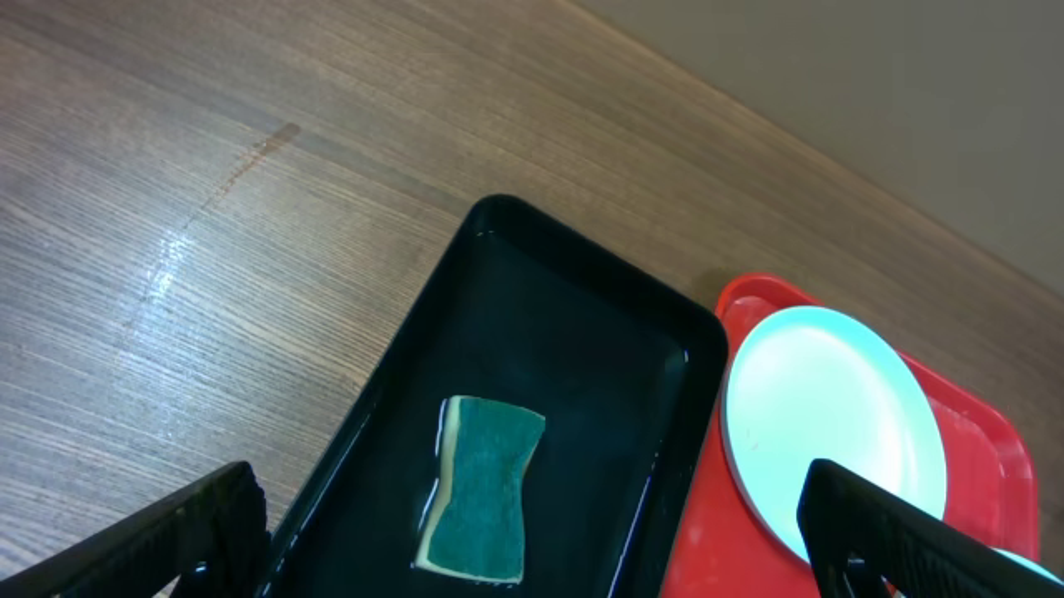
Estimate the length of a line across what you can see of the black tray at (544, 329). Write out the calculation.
Physical size ≈ 19.1 cm
Edge pixels: (368, 383), (667, 560)
Size in the image = √((667 − 368)² + (560 − 383)²) = 347 px
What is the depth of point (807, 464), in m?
0.376
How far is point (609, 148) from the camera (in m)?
0.426
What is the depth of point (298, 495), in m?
0.254
